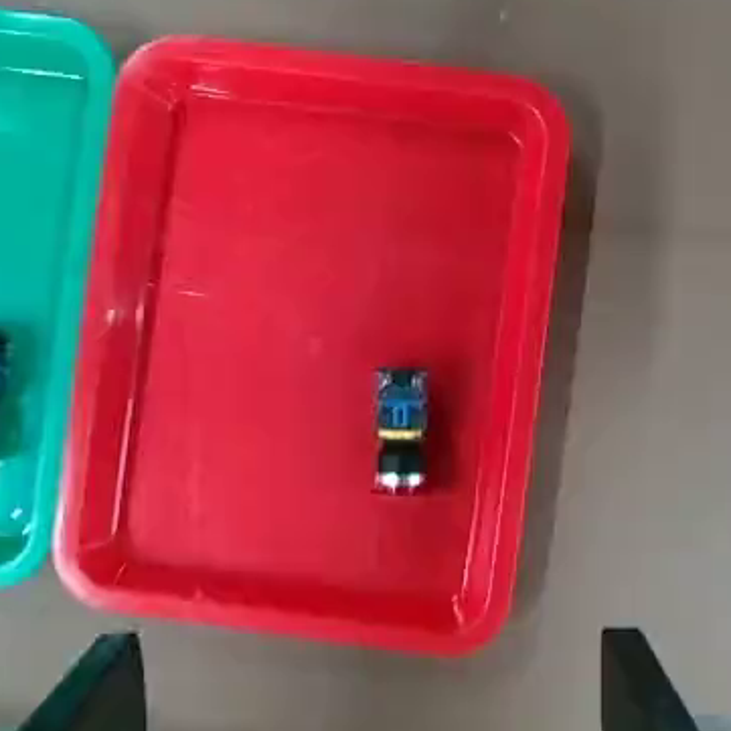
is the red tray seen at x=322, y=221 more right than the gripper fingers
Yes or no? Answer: no
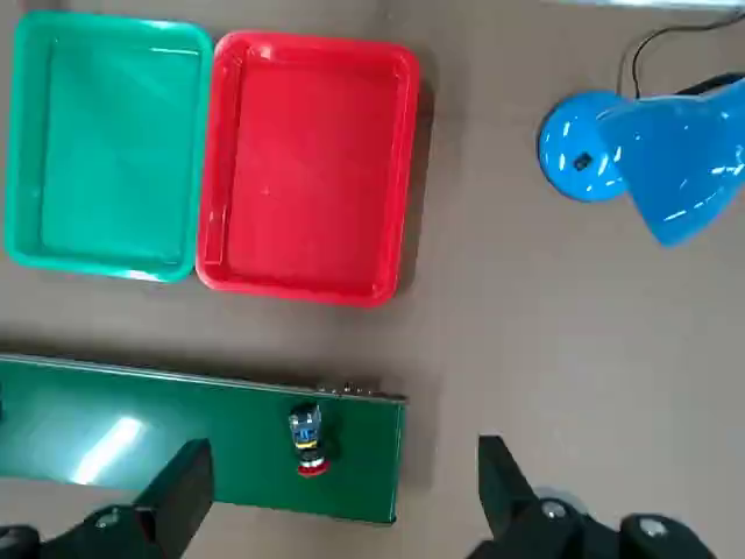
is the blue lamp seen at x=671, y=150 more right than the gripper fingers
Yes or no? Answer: yes
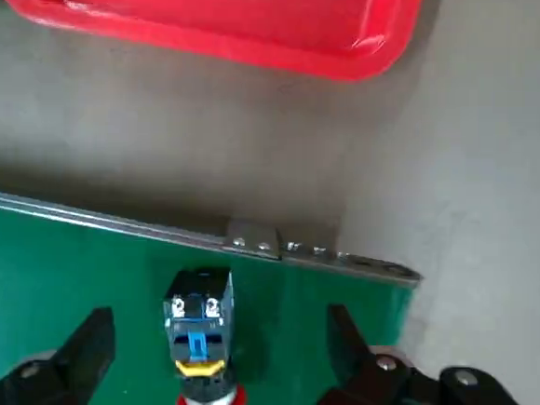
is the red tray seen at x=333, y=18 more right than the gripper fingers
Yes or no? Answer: yes
